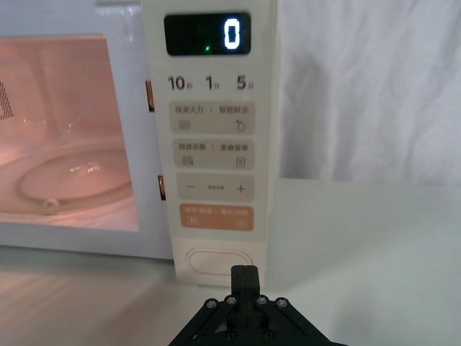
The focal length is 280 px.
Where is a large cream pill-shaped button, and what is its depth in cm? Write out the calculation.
Pixel: (205, 261)
Endpoints: (185, 260), (251, 264)
Size in the image = sqrt((251 - 185)^2 + (264 - 260)^2) = 66 px
Actual size: about 5.7 cm
Distance = focal length * actual size / size in the image = 280 * 5.7 / 66 = 24.2 cm
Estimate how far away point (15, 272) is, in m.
0.29
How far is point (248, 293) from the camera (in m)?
0.15
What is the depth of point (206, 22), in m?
0.17
